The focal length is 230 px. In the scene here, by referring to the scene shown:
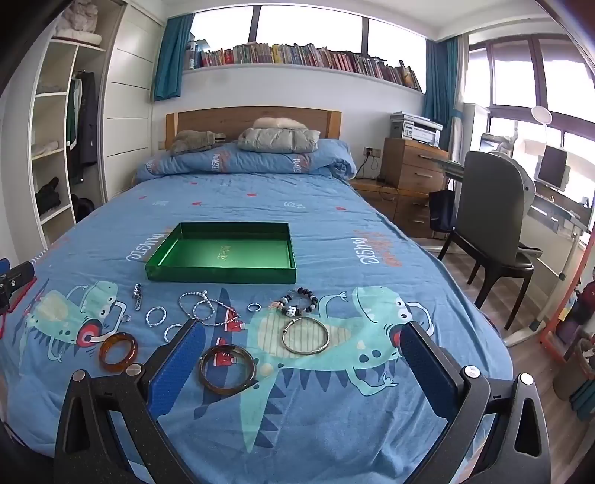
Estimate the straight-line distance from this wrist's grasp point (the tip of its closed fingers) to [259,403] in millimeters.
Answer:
180

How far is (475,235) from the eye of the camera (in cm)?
85.5

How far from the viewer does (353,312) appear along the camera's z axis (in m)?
0.369

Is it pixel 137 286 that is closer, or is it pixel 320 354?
pixel 320 354

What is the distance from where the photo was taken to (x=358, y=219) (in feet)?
2.551

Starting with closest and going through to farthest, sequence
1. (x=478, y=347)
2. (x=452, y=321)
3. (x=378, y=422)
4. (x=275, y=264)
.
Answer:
1. (x=378, y=422)
2. (x=478, y=347)
3. (x=452, y=321)
4. (x=275, y=264)

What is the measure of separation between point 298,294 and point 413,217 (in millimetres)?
1787

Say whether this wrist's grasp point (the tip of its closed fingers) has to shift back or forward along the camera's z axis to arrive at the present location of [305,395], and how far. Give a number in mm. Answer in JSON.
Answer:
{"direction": "forward", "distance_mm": 113}

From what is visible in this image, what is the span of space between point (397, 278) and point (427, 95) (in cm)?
222.9

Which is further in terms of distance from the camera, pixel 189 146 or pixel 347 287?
pixel 189 146

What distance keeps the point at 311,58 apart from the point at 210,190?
1.577 m

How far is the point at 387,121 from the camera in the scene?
5.883 ft

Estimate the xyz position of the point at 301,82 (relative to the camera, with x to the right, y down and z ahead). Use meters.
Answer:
(-0.011, -1.483, 1.586)

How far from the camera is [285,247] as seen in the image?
545 mm

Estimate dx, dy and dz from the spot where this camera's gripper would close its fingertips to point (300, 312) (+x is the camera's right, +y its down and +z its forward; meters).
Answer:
(-0.005, 0.056, 0.227)

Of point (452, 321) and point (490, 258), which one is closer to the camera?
point (452, 321)

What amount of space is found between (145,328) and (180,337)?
1.000ft

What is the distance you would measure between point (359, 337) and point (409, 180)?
5.775 ft

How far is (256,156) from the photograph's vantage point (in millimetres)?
1399

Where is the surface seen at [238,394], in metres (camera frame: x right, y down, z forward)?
(-0.077, 0.166, 0.227)

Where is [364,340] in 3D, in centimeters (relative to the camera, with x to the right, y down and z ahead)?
(9.2, 13.0, 31.8)

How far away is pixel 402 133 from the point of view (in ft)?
5.290

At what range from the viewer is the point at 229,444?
0.180m

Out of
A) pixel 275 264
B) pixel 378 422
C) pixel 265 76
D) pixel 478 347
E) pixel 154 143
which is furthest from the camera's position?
pixel 154 143

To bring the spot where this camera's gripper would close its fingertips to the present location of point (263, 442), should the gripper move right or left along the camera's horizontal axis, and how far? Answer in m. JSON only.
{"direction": "left", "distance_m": 0.045}

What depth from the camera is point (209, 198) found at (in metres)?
0.882

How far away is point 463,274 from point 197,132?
7.384ft
